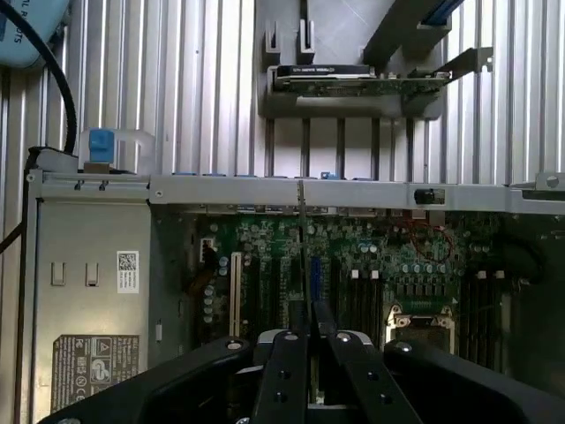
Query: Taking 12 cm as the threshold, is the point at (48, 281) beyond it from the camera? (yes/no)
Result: yes
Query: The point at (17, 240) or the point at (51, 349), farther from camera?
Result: the point at (17, 240)
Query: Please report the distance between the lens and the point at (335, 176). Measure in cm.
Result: 37.9 cm
